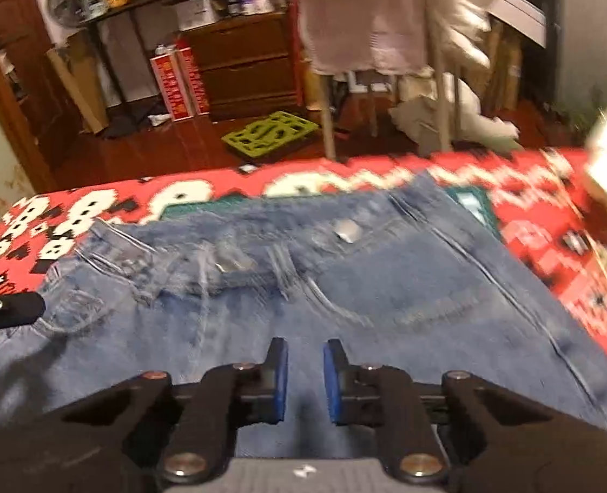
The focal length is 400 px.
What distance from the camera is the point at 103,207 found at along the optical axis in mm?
420

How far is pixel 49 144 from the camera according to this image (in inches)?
79.56

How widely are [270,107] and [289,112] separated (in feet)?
0.34

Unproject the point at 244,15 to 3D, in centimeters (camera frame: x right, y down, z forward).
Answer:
(-25.9, -102.1, 155.3)

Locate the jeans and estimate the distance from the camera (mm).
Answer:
[373, 284], 245 mm

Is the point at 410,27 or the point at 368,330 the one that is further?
the point at 410,27

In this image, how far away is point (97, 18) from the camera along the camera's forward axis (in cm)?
166.3

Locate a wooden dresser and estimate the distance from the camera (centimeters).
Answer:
[243, 62], 169.2 centimeters

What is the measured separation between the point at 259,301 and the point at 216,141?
1593mm

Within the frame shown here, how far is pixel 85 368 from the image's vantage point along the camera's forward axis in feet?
0.76

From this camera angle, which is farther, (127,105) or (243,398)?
(127,105)

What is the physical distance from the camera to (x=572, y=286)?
0.723ft

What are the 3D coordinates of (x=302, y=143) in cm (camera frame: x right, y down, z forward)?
(-0.5, -38.8, 148.2)

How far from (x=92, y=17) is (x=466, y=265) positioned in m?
2.24

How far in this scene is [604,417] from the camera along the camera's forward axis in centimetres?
14.6

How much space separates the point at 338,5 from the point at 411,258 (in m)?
0.79

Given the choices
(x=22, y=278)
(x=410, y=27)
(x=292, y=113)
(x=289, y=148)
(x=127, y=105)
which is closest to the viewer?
(x=22, y=278)

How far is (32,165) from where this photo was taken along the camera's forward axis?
4.832 feet

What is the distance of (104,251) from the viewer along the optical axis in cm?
32.2
